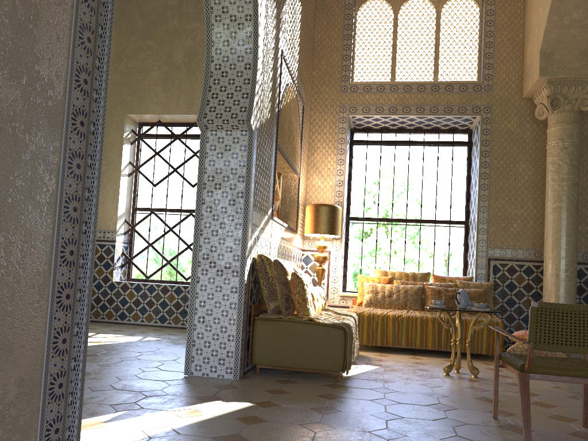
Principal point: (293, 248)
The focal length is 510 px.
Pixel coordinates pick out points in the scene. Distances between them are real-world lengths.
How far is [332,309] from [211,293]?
126 inches

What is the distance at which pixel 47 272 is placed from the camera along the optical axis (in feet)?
8.42

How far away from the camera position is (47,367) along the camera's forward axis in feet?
8.49

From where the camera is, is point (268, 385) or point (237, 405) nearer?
point (237, 405)

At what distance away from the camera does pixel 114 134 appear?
1218cm

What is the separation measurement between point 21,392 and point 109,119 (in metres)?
11.0

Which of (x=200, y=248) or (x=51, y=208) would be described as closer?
(x=51, y=208)

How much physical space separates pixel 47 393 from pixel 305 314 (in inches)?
168

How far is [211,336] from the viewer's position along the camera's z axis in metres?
6.30

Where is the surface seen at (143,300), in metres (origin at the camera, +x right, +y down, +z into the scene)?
(-3.48, 1.18, 11.78)

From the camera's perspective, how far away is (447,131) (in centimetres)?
1186

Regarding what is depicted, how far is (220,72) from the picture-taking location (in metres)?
6.50

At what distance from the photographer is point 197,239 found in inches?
252

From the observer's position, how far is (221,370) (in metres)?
6.25

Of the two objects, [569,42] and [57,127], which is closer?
[57,127]

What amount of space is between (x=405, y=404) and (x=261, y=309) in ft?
8.06

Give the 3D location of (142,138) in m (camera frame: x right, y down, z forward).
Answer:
(-3.82, -2.78, 12.77)

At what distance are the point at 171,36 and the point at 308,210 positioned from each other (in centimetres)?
567

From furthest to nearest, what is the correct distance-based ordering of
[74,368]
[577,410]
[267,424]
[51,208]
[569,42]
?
[569,42]
[577,410]
[267,424]
[74,368]
[51,208]

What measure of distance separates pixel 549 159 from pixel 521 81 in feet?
6.67

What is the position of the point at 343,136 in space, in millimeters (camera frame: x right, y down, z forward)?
(1089, -2484, 11281)

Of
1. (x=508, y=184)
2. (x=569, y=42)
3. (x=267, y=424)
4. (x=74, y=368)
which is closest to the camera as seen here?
(x=74, y=368)

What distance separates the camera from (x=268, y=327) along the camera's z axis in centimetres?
658
